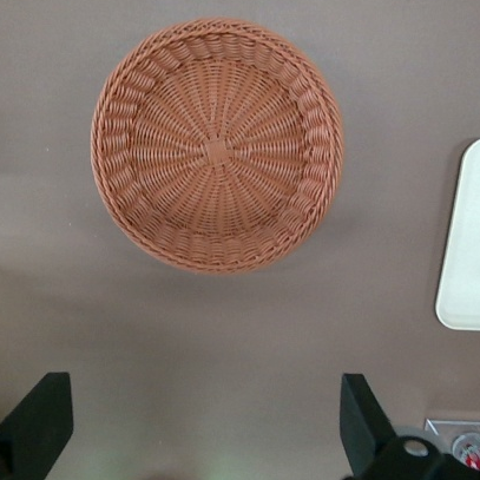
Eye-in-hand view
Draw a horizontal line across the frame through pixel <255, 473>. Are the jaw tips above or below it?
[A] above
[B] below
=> A
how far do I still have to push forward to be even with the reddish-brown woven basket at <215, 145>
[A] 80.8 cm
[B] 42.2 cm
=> B
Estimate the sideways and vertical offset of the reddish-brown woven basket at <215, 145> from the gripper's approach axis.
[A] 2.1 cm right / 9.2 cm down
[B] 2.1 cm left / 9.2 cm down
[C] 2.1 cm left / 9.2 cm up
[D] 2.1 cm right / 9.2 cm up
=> C
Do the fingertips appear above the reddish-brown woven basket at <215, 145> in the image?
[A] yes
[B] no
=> B
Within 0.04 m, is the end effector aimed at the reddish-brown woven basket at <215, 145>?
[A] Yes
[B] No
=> B
